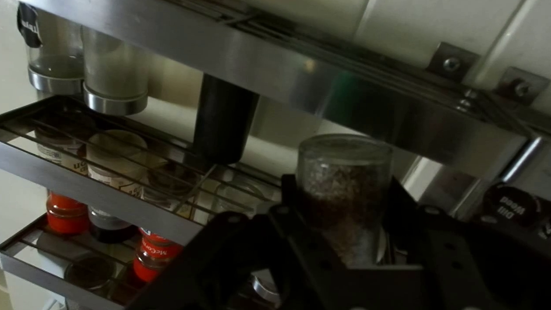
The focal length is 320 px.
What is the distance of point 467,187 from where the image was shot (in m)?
0.227

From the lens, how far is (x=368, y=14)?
0.673 feet

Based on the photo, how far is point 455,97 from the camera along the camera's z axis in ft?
0.672

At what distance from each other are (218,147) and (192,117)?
6.7 cm

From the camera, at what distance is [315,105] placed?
15.1 cm

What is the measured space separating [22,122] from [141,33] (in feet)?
0.554

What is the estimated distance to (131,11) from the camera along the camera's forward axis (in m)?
0.154

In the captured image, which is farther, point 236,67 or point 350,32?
point 350,32

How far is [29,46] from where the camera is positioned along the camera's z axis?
0.755 ft

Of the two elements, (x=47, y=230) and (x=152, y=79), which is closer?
(x=152, y=79)

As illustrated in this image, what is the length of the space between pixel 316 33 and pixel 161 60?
0.123m

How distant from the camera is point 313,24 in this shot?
215 millimetres

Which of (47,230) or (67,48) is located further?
(47,230)

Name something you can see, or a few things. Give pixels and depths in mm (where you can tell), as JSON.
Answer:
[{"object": "lowest shelf", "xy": [275, 64], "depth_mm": 148}, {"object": "Dill Weed jar", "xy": [511, 208], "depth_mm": 193}, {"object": "clear glass jar", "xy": [345, 169]}, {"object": "black container", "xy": [225, 120], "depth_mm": 209}]

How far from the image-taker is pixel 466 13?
0.193 m

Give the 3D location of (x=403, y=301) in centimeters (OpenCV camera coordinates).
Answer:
(3.3, 3.8, 8.3)

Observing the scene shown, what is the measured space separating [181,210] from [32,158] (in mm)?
104

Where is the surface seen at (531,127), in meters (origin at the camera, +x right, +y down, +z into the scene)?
(0.153, -0.016, 0.190)
